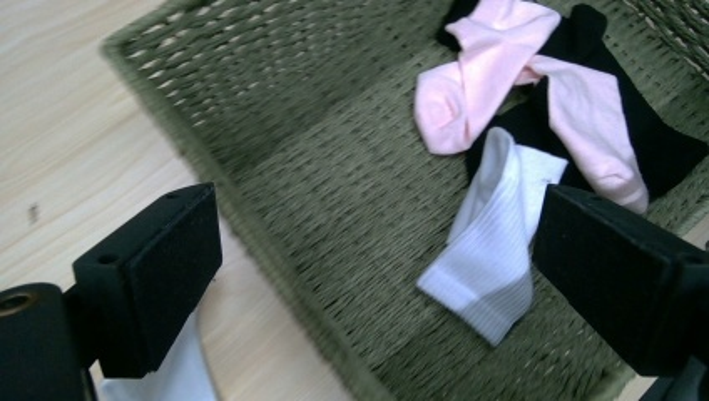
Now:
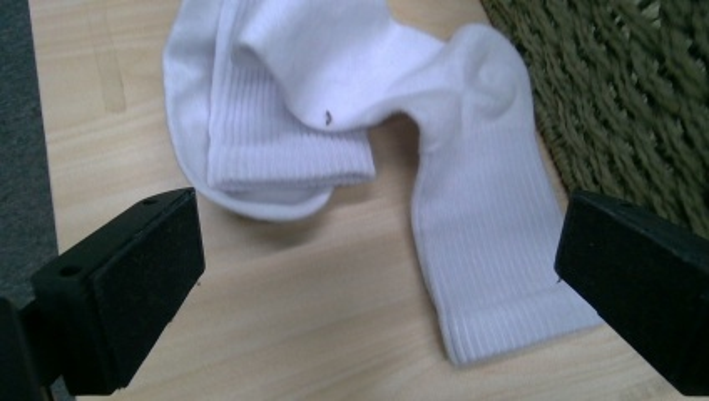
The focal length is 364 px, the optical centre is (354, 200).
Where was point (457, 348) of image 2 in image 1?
out of view
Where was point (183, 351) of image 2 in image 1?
out of view
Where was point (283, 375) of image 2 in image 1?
out of view
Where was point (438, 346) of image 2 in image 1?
out of view
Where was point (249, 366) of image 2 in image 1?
out of view
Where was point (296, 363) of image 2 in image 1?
out of view
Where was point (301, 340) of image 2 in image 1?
out of view
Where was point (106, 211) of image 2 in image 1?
out of view
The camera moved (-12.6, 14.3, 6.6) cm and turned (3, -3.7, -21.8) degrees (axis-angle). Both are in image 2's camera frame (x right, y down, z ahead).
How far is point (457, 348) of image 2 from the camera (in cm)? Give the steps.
Match in image 1: out of view, so can't triangulate
Depth: about 15.4 cm
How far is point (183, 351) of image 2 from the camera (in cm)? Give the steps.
Match in image 1: out of view, so can't triangulate
Depth: about 14.8 cm
